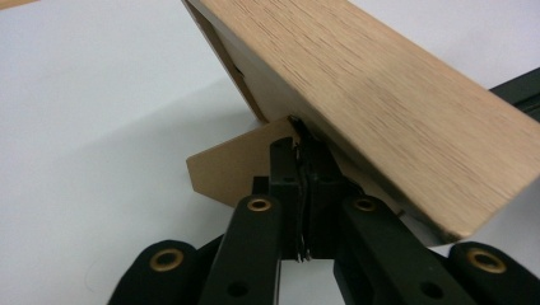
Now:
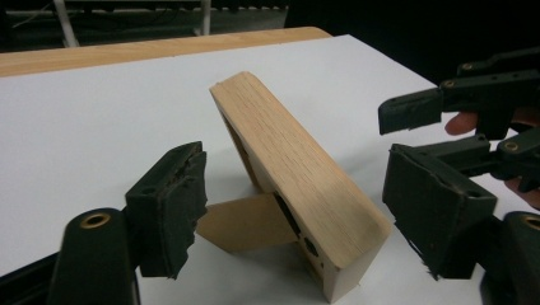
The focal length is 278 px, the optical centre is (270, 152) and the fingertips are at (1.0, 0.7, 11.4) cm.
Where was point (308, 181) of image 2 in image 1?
[357, 72]
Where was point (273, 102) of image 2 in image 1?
out of view
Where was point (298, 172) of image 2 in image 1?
[333, 59]
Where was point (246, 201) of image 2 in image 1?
[247, 137]
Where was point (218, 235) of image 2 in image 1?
[218, 189]
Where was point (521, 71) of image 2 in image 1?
out of view
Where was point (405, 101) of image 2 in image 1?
out of view
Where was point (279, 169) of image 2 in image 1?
[295, 61]
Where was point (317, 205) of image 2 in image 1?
[376, 107]
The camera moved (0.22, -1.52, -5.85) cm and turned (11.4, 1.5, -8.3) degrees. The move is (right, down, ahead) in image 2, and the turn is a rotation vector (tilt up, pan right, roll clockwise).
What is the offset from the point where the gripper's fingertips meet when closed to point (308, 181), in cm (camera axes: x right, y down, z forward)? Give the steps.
Same point in image 1: (357, 72)
Lens distortion: small
Corrected for the turn = (357, 72) rotated by (-11.4, -1.5, 8.3) degrees = (353, 142)
Shift in x = 353 - 308 = 45 px
Pixels from centre = 353 - 270 = 83 px
Depth = (focal length * move right - pixels from centre * move ahead) / shift = (278 * 0.22 - 83 * (-5.85)) / 45 = (61.16 - (-485.55)) / 45 = 546.71 / 45 = 12.1 cm
Right of the camera = (x - centre x) * depth / focal length = (308 - 270) * 12.1 / 278 = 1.7 cm
Down from the camera = (y - centre y) * depth / focal length = (181 - 152) * 12.1 / 278 = 1.3 cm
From the fingertips = (right, down, depth) - fingertips = (1.7, 1.3, 12.1) - (1.0, 0.7, 11.4) = (0.7, 0.6, 0.7) cm
Between the fingers? maybe
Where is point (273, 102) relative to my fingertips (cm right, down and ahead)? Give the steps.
Same point in image 1: out of view, so can't triangulate
Depth ≈ 15.2 cm
Right of the camera = (x - centre x) * depth / focal length = (273 - 270) * 15.2 / 278 = 0.2 cm
Down from the camera = (y - centre y) * depth / focal length = (102 - 152) * 15.2 / 278 = -2.7 cm
From the fingertips = (right, down, depth) - fingertips = (0.2, -2.7, 15.2) - (1.0, 0.7, 11.4) = (-0.8, -3.4, 3.8) cm
Between the fingers? no
